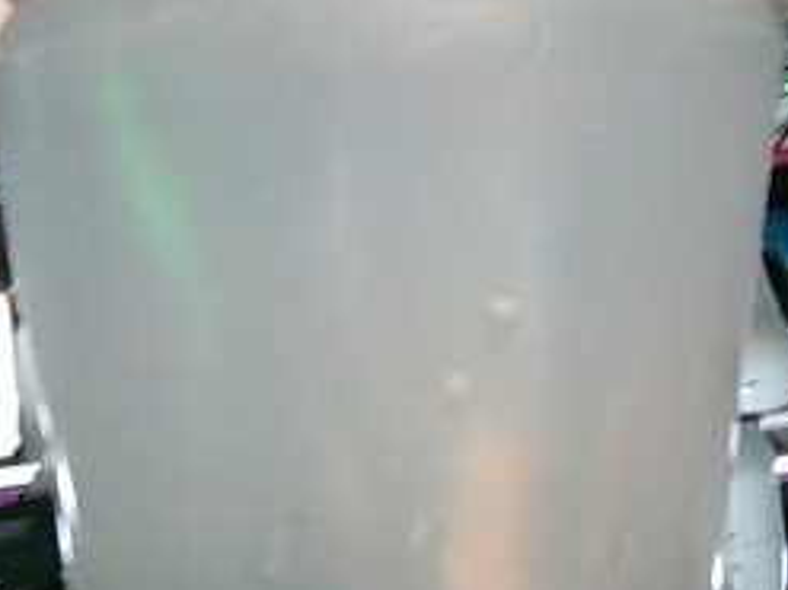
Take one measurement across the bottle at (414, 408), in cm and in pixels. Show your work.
Real size ≈ 6.6 cm
Edge pixels: (49, 408), (735, 408)
Size in the image = 735 - 49 = 686 px
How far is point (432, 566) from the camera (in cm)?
10.8
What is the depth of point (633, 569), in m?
0.115
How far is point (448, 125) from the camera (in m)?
0.106
